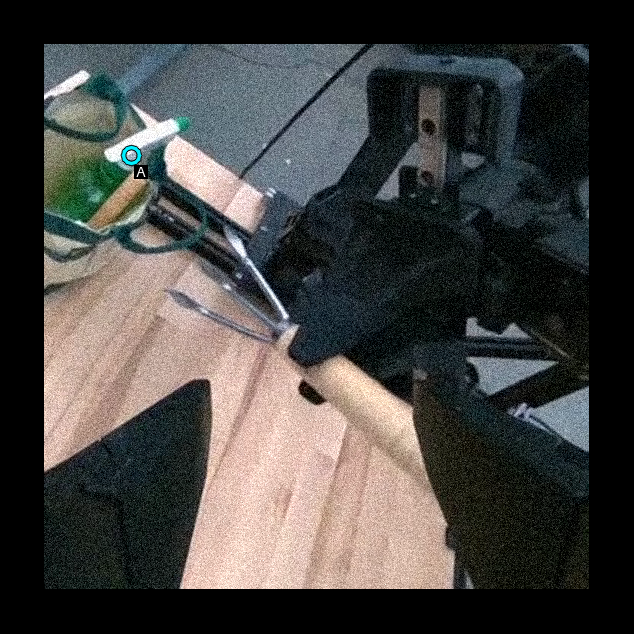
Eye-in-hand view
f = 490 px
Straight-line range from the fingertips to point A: forty-three centimetres.
